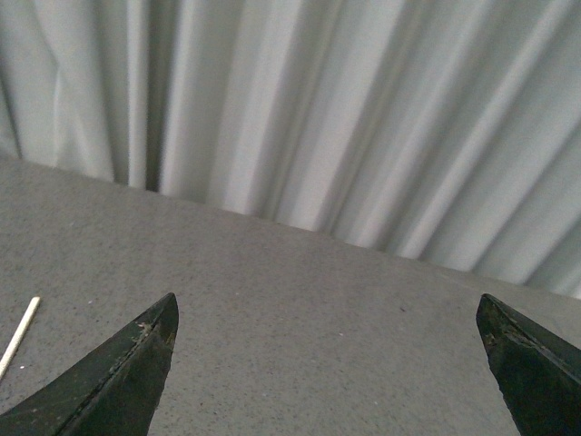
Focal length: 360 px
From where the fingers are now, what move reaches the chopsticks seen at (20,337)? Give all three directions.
Left 27.9 cm, down 20.9 cm and forward 17.5 cm.
